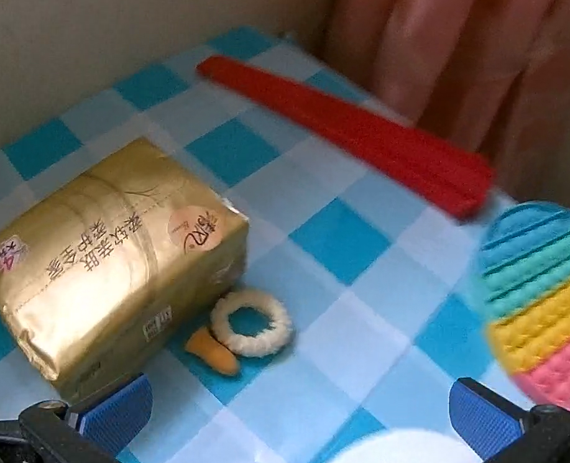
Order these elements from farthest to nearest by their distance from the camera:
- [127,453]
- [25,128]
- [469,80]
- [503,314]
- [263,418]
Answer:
[469,80] → [25,128] → [503,314] → [263,418] → [127,453]

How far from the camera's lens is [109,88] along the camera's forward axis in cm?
38.2

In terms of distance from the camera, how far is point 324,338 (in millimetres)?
278

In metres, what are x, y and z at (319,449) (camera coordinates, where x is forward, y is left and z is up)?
(0.236, -0.018, -0.120)

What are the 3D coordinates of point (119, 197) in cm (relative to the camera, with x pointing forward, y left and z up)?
(23.9, 8.9, 1.9)

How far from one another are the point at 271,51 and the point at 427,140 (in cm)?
18.7

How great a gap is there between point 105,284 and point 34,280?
38mm

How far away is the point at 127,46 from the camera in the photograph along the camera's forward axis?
37.3 centimetres

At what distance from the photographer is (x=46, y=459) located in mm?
66

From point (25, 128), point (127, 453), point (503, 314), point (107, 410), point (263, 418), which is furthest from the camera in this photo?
point (25, 128)

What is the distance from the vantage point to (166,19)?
0.387m

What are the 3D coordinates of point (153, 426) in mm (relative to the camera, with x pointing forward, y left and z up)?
(229, 73, -104)

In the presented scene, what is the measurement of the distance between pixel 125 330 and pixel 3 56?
0.768ft

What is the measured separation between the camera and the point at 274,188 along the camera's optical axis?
0.341m

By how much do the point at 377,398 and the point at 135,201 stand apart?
0.179 meters

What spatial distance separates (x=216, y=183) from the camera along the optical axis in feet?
1.103

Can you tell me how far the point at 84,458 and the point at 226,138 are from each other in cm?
32.0

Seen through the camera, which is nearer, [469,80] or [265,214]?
[265,214]

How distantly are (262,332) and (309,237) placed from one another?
8.6cm

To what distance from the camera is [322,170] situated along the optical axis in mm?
361

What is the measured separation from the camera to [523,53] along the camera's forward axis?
1.544 ft

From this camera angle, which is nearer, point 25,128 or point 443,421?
point 443,421

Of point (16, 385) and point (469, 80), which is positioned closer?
point (16, 385)
